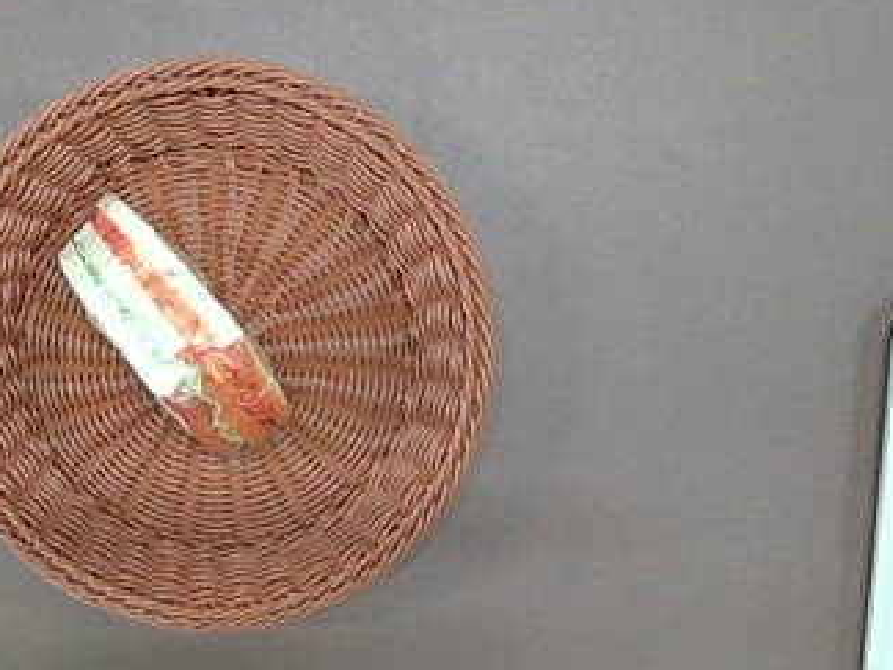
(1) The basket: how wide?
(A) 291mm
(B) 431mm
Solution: (A)
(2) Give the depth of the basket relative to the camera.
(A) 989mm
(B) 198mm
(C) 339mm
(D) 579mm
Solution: (D)
